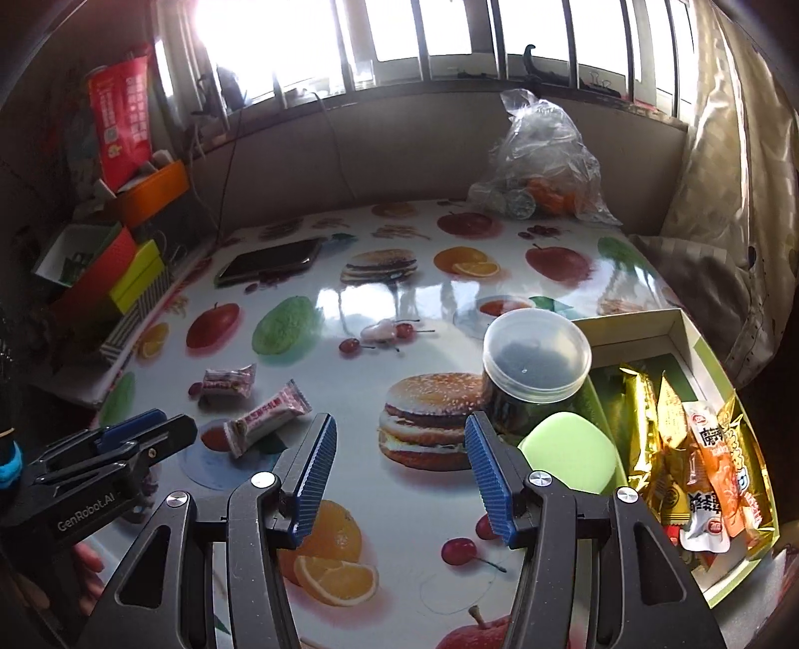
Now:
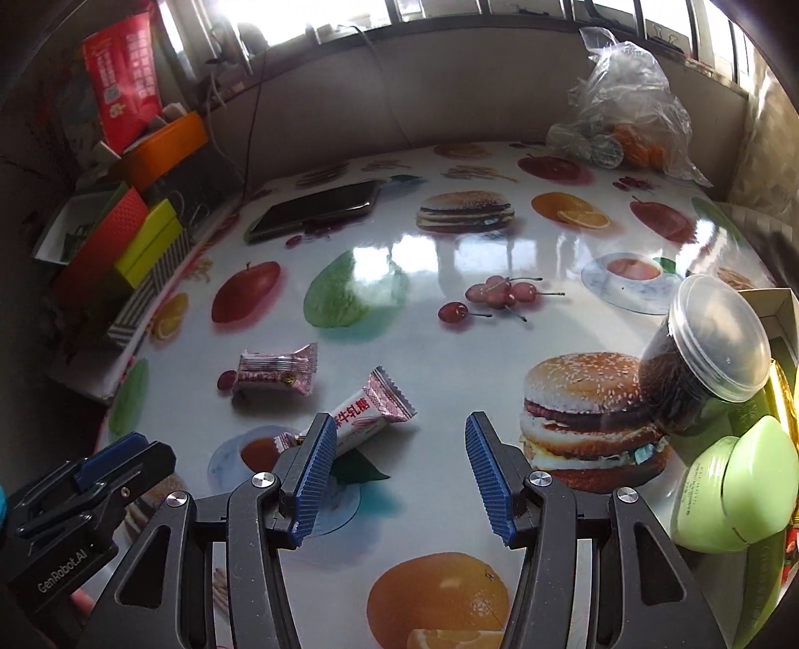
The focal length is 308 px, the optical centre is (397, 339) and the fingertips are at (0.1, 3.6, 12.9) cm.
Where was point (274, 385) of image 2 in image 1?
[227, 391]
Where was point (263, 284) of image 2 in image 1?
[226, 321]
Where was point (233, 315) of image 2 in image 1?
[202, 343]
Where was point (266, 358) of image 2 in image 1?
[222, 372]
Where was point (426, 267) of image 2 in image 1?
[337, 314]
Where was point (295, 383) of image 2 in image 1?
[240, 390]
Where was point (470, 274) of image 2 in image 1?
[369, 317]
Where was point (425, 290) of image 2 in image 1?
[334, 329]
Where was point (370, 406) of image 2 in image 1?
[282, 403]
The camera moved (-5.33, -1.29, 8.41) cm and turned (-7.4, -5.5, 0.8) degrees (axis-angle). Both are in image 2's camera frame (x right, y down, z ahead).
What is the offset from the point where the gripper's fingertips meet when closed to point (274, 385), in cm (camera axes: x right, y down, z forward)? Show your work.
Same point in image 1: (227, 391)
Lens distortion: too large to triangulate
Depth by eye: about 17.9 cm
Right of the camera: about -7.6 cm
Down from the camera: about 2.8 cm
From the fingertips = (right, down, depth) - fingertips = (-7.6, 2.8, 17.9) - (0.1, 3.6, 12.9) = (-7.7, -0.8, 5.0) cm
Between the fingers? no
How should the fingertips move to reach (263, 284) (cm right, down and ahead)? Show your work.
Same point in image 1: (226, 321)
Lens distortion: too large to triangulate
Depth by eye: about 26.9 cm
Right of the camera: about -12.7 cm
Down from the camera: about -5.2 cm
From the fingertips = (right, down, depth) - fingertips = (-12.7, -5.2, 26.9) - (0.1, 3.6, 12.9) = (-12.8, -8.8, 14.0) cm
Between the fingers? no
